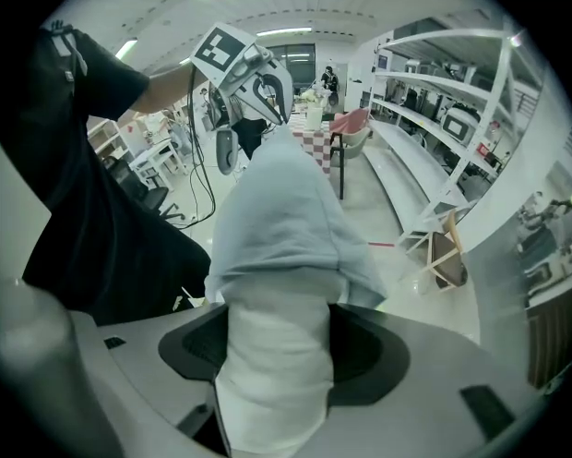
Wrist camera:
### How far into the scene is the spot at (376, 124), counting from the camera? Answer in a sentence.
The depth of the spot at (376, 124) is 1.8 m.

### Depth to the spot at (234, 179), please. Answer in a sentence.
The photo places the spot at (234, 179) at a depth of 2.0 m.

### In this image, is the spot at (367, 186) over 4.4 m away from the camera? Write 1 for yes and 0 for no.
0

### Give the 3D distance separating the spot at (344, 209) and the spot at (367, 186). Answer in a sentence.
Measured point to point, the spot at (344, 209) and the spot at (367, 186) are 0.6 m apart.

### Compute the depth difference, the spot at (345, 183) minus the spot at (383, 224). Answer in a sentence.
Behind the spot at (383, 224), at a greater camera distance, sits the spot at (345, 183), by 0.4 m.

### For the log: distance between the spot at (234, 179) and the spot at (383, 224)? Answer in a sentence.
From the spot at (234, 179) to the spot at (383, 224) it is 2.1 m.

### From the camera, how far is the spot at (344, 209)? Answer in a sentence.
Looking through the camera, the spot at (344, 209) is about 1.6 m away.

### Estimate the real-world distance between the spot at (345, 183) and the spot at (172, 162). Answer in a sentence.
distance from the spot at (345, 183) to the spot at (172, 162) is roughly 3.5 m

